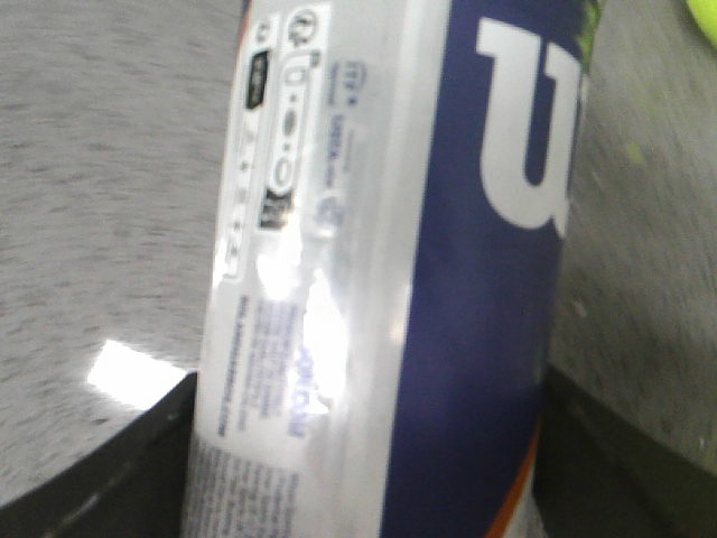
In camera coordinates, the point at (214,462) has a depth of 4in.
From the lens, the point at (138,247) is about 9in away.
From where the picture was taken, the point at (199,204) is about 9in away.
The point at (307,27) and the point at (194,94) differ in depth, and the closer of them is the point at (307,27).
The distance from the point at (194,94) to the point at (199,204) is 2in.
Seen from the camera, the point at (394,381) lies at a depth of 4in.
